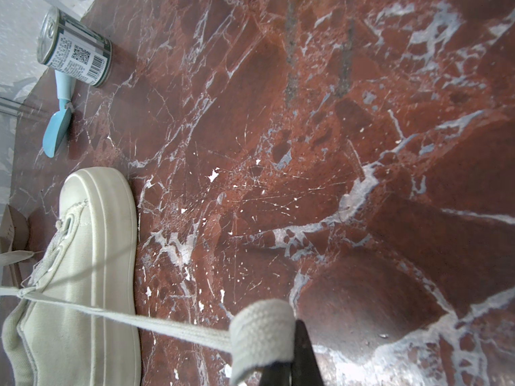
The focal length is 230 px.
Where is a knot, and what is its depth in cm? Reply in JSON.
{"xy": [263, 326], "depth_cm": 7.7}
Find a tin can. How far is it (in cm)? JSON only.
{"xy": [73, 49], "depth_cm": 31.4}
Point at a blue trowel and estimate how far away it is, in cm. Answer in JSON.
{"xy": [59, 122], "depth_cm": 38.8}
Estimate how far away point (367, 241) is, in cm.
14.0
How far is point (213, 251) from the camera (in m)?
0.203
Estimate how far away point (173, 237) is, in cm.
23.3
